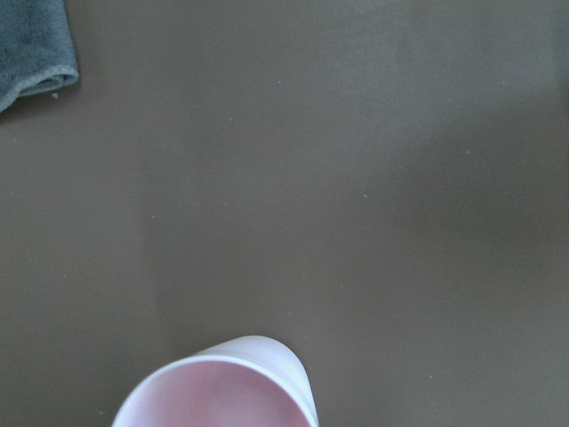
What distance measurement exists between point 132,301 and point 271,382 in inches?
3.55

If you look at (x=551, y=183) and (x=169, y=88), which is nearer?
(x=551, y=183)

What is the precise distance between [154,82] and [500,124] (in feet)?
0.642

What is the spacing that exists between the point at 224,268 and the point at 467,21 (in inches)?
7.50

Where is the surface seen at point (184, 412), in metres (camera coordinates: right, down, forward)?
(-0.051, 0.101, 0.206)

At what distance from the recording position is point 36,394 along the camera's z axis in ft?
0.770

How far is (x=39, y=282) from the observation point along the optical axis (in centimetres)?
24.1

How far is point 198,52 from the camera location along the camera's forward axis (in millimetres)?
241

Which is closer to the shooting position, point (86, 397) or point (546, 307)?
point (546, 307)

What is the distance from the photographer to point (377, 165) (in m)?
0.224

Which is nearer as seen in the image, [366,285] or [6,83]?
[366,285]

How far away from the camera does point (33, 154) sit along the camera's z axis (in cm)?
24.8

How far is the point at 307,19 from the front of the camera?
236 mm

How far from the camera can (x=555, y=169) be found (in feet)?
0.699

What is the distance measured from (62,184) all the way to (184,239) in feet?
0.271

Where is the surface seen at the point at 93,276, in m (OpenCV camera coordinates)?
(-0.111, 0.037, 0.237)

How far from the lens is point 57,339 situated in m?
0.236

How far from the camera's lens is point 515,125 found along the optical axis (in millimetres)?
217

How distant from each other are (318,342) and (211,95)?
15.1 centimetres

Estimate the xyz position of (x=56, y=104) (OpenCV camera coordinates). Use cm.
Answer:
(-13.9, -6.5, 24.9)

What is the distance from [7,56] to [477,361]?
12.51 inches
